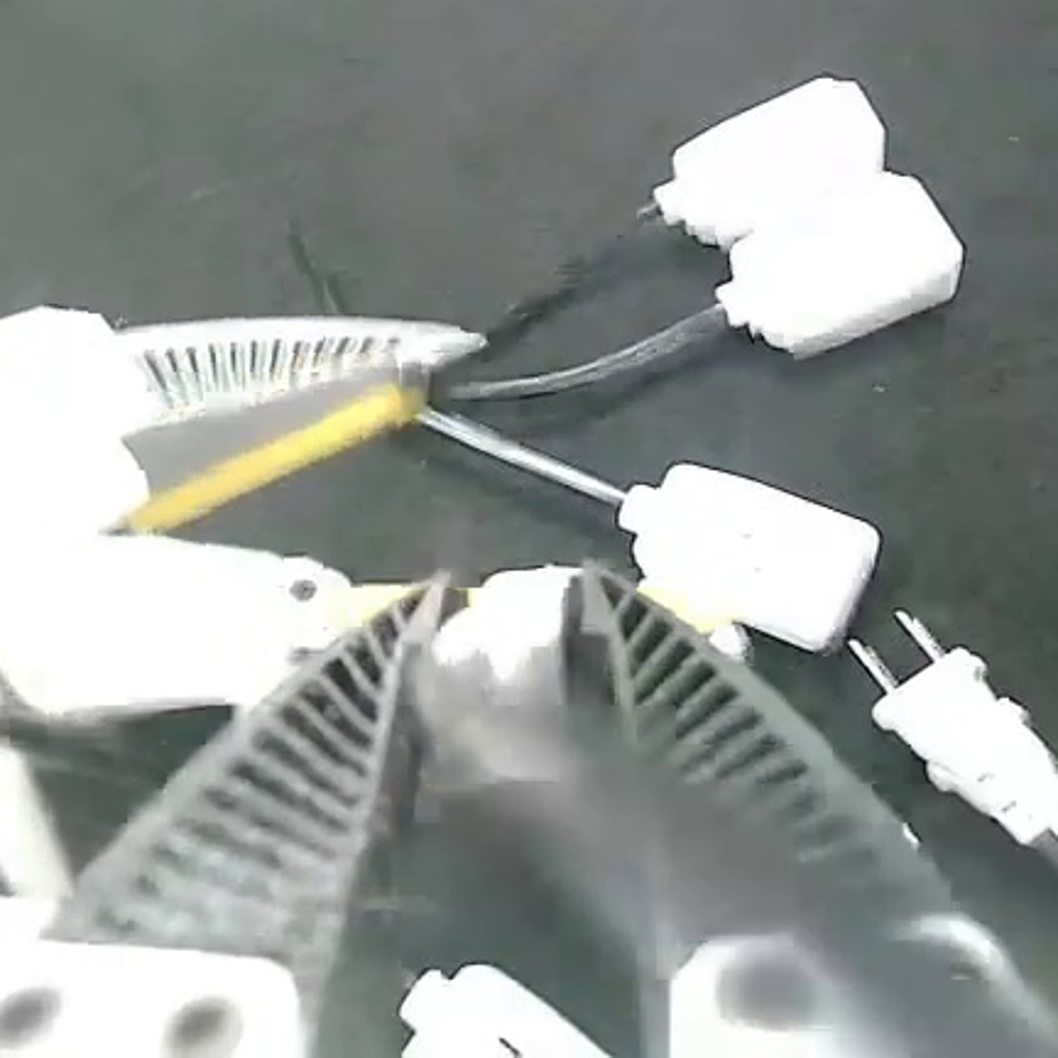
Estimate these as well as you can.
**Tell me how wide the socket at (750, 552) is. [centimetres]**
3.3

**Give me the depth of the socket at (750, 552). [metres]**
0.256

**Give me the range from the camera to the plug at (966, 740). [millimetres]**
233

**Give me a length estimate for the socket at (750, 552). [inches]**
2.4

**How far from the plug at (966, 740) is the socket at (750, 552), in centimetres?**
6.0

